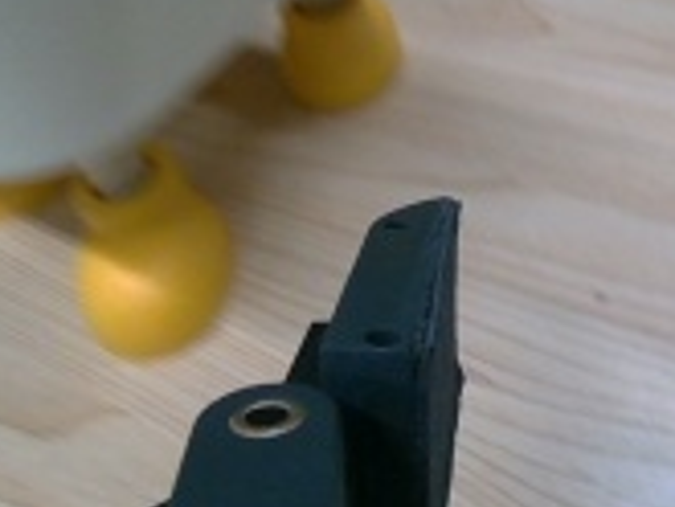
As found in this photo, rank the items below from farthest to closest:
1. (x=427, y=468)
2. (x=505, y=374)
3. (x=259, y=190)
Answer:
1. (x=259, y=190)
2. (x=505, y=374)
3. (x=427, y=468)

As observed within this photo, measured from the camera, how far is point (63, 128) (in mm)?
149

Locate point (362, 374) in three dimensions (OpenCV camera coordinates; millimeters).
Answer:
(2, 10, 75)

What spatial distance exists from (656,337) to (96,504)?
0.12m

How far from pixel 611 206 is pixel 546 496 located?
7.7 centimetres

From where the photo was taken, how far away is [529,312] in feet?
0.66

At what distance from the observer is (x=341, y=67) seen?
0.25 meters

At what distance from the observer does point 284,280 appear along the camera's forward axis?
224 mm

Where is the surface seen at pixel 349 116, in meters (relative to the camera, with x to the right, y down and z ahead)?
(0.005, -0.039, 0.256)

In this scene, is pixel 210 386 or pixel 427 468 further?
pixel 210 386

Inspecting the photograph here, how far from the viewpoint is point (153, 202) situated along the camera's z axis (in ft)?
0.70

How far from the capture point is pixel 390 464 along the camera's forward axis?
7.6 cm

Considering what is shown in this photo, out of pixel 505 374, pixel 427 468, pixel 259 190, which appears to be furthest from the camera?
pixel 259 190

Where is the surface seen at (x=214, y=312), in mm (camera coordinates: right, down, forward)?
(-27, 14, 220)

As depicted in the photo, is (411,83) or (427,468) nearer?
(427,468)

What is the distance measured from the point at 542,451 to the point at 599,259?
51mm

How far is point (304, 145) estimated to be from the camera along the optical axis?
9.94 inches

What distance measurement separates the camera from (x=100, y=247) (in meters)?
0.21

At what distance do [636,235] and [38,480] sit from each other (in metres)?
0.14

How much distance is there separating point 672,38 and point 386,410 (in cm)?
21.0

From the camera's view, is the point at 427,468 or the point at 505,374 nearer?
the point at 427,468

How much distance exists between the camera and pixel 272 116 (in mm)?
264

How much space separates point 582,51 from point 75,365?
15.9 centimetres
